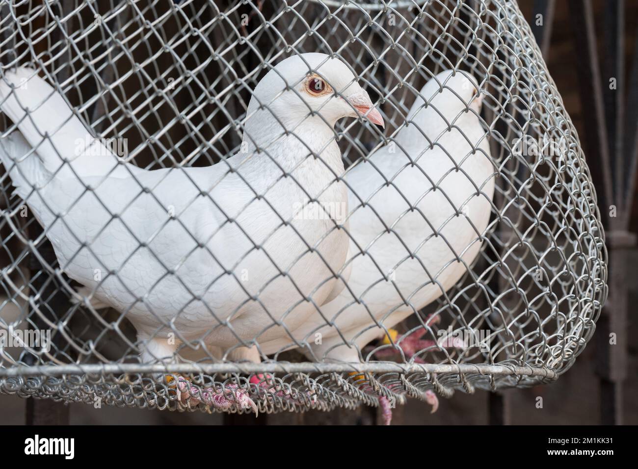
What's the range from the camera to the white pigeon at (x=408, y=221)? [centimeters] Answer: 54.5 cm.
